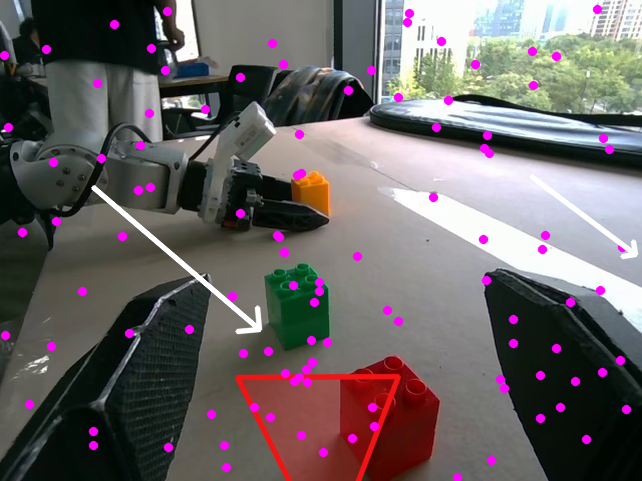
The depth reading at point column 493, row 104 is 82 cm.
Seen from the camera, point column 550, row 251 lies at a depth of 32 cm.
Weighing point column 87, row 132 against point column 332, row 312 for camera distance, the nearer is point column 332, row 312.
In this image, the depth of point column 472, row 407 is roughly 19 cm.
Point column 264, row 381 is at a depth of 22 cm.
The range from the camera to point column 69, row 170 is 32 cm.
